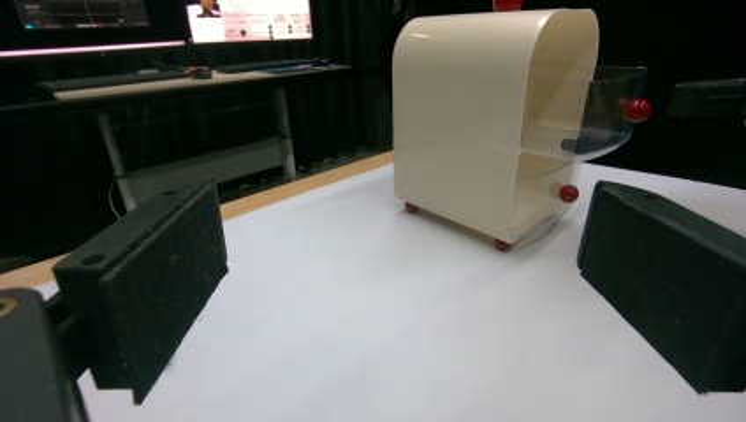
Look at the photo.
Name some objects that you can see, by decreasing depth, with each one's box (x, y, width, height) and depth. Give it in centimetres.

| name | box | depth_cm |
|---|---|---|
| black keyboard | [215, 58, 96, 16] | 166.2 |
| computer mouse | [188, 67, 25, 12] | 134.4 |
| black keyboard | [37, 70, 151, 23] | 124.0 |
| computer monitor | [0, 0, 188, 60] | 120.7 |

